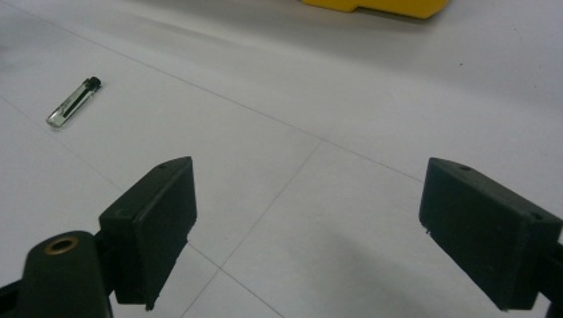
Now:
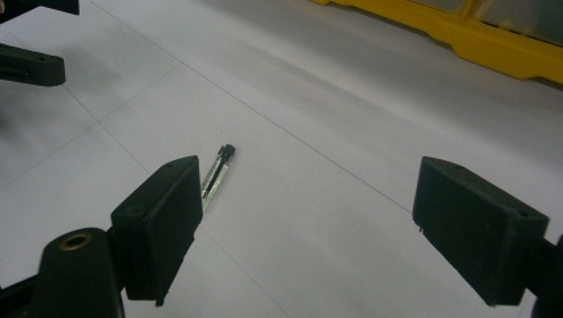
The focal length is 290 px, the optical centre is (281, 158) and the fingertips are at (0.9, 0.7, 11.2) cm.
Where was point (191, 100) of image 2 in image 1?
[74, 56]
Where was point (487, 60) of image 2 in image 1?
[322, 0]
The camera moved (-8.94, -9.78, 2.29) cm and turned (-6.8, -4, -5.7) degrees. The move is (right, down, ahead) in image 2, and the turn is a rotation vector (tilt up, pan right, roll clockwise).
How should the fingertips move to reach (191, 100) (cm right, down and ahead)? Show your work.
Match in image 1: (74, 56)
Lens distortion: small
Without the rotation = (74, 56) rotated by (6.8, 4, 5.7) degrees = (106, 2)
Disparity in y = 2 − 100 = -98 px
Pixels from centre = 2 − 158 = -156 px
Depth = (focal length × move down − pixels from centre × move ahead) / disparity = (290 × (-9.78) − (-156) × 2.29) / (-98) = (-2836.2 − (-357.24)) / (-98) = -2478.96 / (-98) = 25.3 cm
Right of the camera = (x − centre x) × depth / focal length = (191 − 281) × 25.3 / 290 = -7.9 cm
Down from the camera = (y − centre y) × depth / focal length = (100 − 158) × 25.3 / 290 = -5.1 cm
Offset = (right, down, depth) − fingertips = (-7.9, -5.1, 25.3) − (0.9, 0.7, 11.2) = (-8.8, -5.8, 14.1) cm
Between the fingers? no
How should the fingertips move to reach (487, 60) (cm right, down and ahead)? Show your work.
Match in image 1: (322, 0)
Lens distortion: small
Without the rotation = (322, 0) rotated by (6.8, 4, 5.7) degrees = (366, -44)
Disparity in x = 366 − 487 = -121 px
Pixels from centre = 366 − 281 = 85 px
Depth = (focal length × move right − pixels from centre × move ahead) / disparity = (290 × (-8.94) − 85 × 2.29) / (-121) = (-2592.6 − 194.65) / (-121) = -2787.25 / (-121) = 23.0 cm
Right of the camera ≈ 16.6 cm
Down from the camera ≈ -7.9 cm
Offset = (right, down, depth) − fingertips = (16.6, -7.9, 23.0) − (0.9, 0.7, 11.2) = (15.7, -8.6, 11.8) cm
Between the fingers? no
